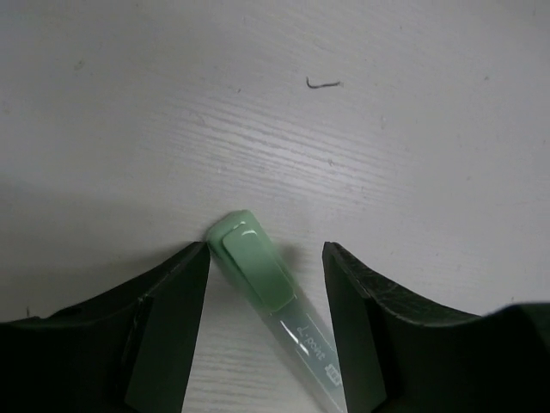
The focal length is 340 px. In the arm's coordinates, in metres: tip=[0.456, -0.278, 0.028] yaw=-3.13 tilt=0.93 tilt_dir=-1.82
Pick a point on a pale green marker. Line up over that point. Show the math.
Pale green marker: at (255, 269)
Going straight down, the gripper lands at: (264, 248)
Offset right in the image ≈ -0.005 m
Offset up in the image ≈ -0.009 m
Image right, in the arm's axes = (cos(yaw), sin(yaw)) = (cos(-3.13), sin(-3.13)) = (-1.000, -0.012)
Image up, in the arm's axes = (-sin(yaw), cos(yaw)) = (0.012, -1.000)
Move = offset right × image right + offset up × image up = -0.005 × (-1.000, -0.012) + (-0.009) × (0.012, -1.000) = (0.005, 0.009) m
New position = tip + move = (0.456, -0.278) + (0.005, 0.009) = (0.461, -0.269) m
Length of the move = √(0.005² + 0.009²) = 0.010 m
Lined up to begin with (within 0.02 m)? 0.010 < 0.02, so yes
